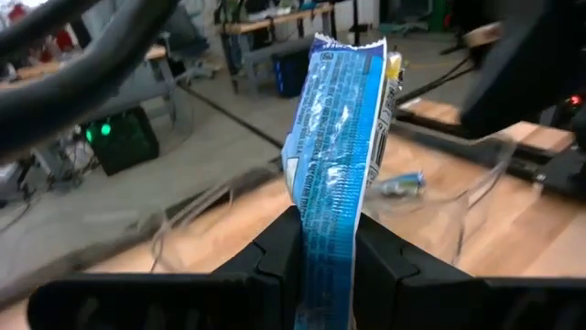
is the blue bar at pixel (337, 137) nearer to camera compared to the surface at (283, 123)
Yes.
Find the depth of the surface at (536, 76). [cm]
10.7 cm.
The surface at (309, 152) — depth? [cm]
10.2 cm.
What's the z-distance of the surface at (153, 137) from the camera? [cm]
270.1 cm.
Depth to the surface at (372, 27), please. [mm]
5132 mm.
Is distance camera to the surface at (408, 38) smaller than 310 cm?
No.
